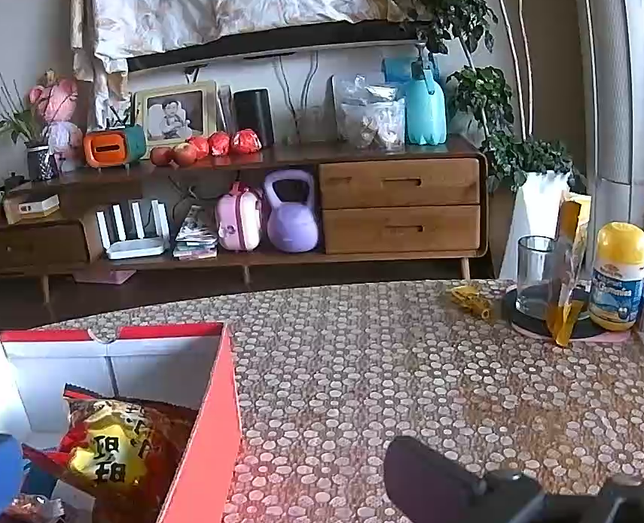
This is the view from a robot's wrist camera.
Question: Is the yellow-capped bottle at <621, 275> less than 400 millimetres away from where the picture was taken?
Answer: Nope.

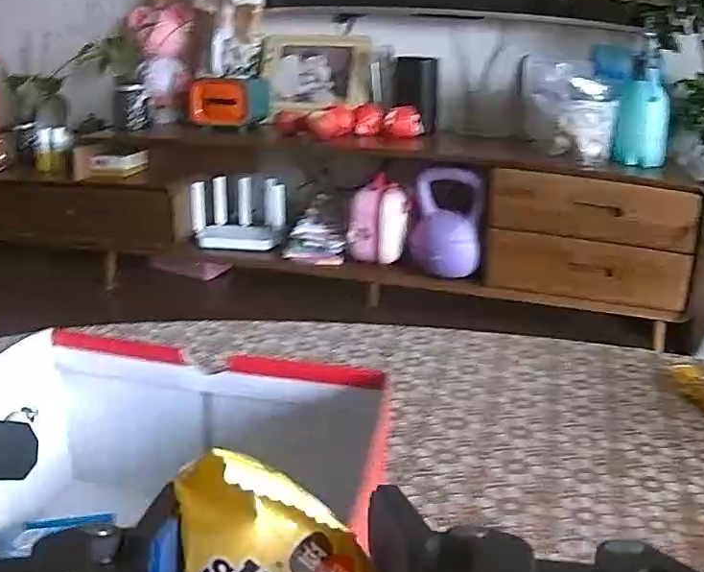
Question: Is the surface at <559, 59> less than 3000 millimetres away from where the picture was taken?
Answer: Yep.

